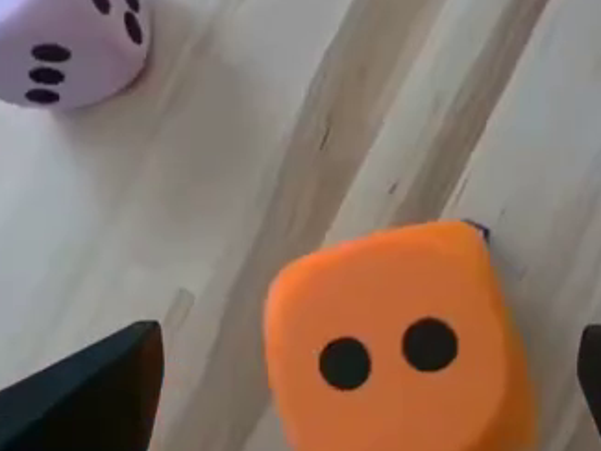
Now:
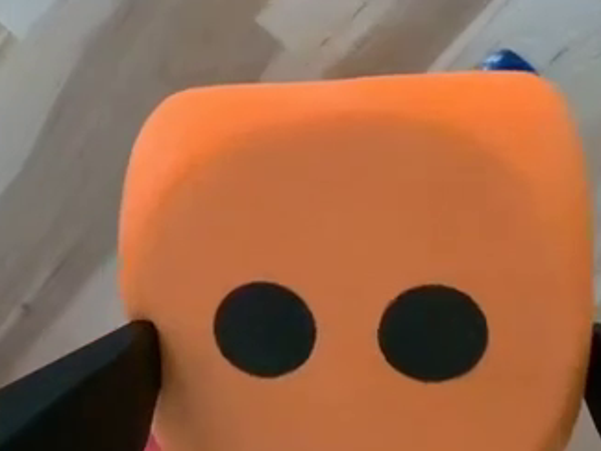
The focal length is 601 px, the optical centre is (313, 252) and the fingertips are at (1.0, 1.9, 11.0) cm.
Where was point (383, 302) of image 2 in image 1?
[401, 333]
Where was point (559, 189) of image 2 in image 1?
[472, 258]
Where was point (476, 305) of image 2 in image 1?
[447, 323]
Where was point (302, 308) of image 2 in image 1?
[362, 346]
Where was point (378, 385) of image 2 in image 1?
[407, 379]
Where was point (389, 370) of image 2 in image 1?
[411, 370]
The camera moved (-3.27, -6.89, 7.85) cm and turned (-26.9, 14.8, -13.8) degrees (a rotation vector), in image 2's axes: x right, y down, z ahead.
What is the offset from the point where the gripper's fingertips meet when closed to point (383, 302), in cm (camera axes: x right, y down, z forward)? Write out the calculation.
In image 1: (401, 333)
Lens distortion: small
With the camera's turn undone = (401, 333) rotated by (26.9, -14.8, 13.8) degrees = (257, 44)
Parallax in y = 44 - 302 = -258 px
Pixels from centre = 44 - 252 = -208 px
Depth = (focal length · move down - pixels from centre · move ahead) / parallax = (601 · (-6.89) - (-208) · 7.85) / (-258) = (-4140.89 - (-1632.8)) / (-258) = -2508.09 / (-258) = 9.7 cm
Right of the camera = (x - centre x) · depth / focal length = (383 - 313) · 9.7 / 601 = 1.1 cm
Down from the camera = (y - centre y) · depth / focal length = (302 - 252) · 9.7 / 601 = 0.8 cm
From the fingertips = (right, down, depth) - fingertips = (1.1, 0.8, 9.7) - (1.0, 1.9, 11.0) = (0.1, -1.1, -1.3) cm
Between the fingers? maybe
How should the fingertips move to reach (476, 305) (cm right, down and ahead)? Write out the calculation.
In image 1: (447, 323)
Lens distortion: small
With the camera's turn undone = (447, 323) rotated by (26.9, -14.8, 13.8) degrees = (305, 47)
Parallax in y = 47 - 305 = -258 px
Pixels from centre = 47 - 252 = -205 px
Depth = (focal length · move down - pixels from centre · move ahead) / parallax = (601 · (-6.89) - (-205) · 7.85) / (-258) = (-4140.89 - (-1609.25)) / (-258) = -2531.64 / (-258) = 9.8 cm
Right of the camera = (x - centre x) · depth / focal length = (476 - 313) · 9.8 / 601 = 2.7 cm
Down from the camera = (y - centre y) · depth / focal length = (305 - 252) · 9.8 / 601 = 0.9 cm
From the fingertips = (right, down, depth) - fingertips = (2.7, 0.9, 9.8) - (1.0, 1.9, 11.0) = (1.7, -1.0, -1.2) cm
Between the fingers? maybe
